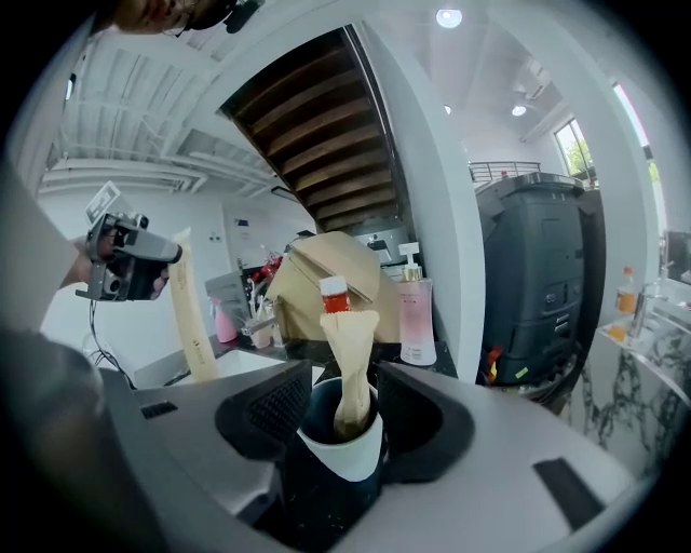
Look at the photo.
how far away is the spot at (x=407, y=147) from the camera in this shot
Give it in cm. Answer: About 105.5 centimeters
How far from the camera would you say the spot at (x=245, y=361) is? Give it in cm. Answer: About 53.3 centimeters
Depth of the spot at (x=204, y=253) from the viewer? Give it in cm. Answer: About 181.4 centimeters
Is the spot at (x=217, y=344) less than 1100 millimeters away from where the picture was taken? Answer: Yep
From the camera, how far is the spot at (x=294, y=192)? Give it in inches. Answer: About 73.3 inches
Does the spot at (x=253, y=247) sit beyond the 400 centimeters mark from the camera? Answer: Nope
